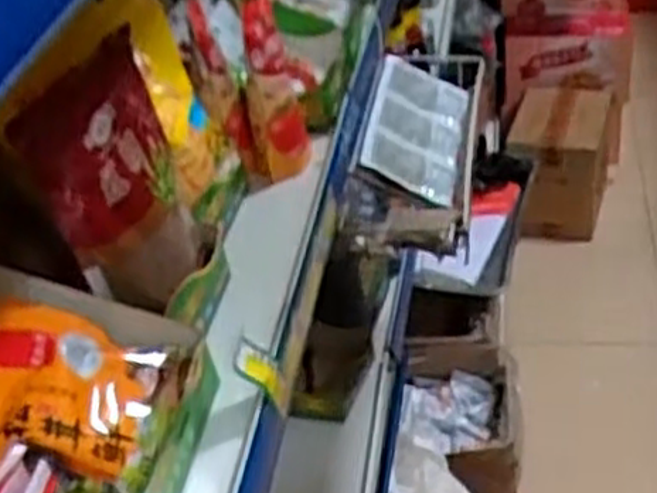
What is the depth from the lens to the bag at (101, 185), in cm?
68.8
